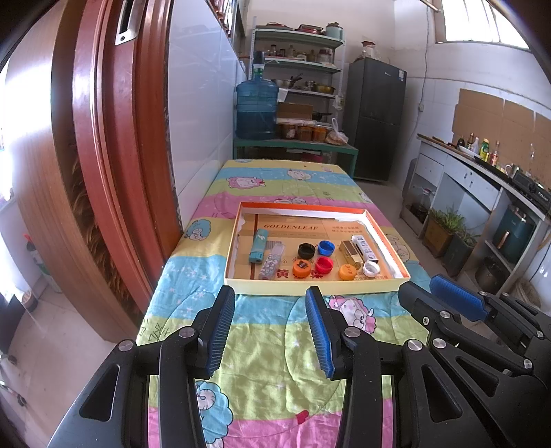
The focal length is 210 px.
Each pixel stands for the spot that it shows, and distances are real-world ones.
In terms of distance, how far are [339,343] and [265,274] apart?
0.24m

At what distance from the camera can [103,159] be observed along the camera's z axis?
8.92 inches

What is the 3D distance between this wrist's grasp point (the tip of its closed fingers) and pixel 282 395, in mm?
152

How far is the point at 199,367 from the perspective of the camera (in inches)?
2.45

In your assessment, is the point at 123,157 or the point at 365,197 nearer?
the point at 123,157

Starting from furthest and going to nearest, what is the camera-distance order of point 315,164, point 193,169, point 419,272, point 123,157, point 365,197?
point 315,164
point 365,197
point 193,169
point 419,272
point 123,157

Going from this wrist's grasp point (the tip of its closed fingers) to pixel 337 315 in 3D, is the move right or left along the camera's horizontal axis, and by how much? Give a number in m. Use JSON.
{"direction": "right", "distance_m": 0.031}

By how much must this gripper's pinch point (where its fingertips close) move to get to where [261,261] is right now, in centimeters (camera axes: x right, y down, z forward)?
(-1.6, 0.8, 22.4)

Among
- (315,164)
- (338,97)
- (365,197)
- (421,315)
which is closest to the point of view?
(421,315)

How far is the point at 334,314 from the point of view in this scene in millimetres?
93

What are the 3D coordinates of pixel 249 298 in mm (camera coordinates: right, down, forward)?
(-31, 89, 293)

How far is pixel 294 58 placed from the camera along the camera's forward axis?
170.1 centimetres

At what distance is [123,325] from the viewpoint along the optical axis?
0.51 metres

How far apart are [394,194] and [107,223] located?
8.213 ft

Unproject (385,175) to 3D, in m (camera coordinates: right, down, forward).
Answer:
(1.421, -0.752, 2.299)

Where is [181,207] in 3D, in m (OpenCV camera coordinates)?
(-0.186, -0.059, 0.409)

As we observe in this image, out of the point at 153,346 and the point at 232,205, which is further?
the point at 232,205

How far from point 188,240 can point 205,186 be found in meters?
0.25

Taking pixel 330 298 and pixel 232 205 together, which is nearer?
pixel 330 298

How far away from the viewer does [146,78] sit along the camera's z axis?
0.641 feet

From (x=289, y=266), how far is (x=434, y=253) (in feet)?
4.70

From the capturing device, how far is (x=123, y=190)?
0.877 feet

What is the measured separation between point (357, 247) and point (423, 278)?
158mm

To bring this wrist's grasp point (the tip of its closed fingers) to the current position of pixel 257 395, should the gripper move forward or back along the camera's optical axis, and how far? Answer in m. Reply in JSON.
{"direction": "forward", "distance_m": 0.054}

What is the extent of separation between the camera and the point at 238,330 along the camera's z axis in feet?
0.83

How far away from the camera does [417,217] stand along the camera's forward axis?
1.45 m

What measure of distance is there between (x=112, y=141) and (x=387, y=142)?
8.522 ft
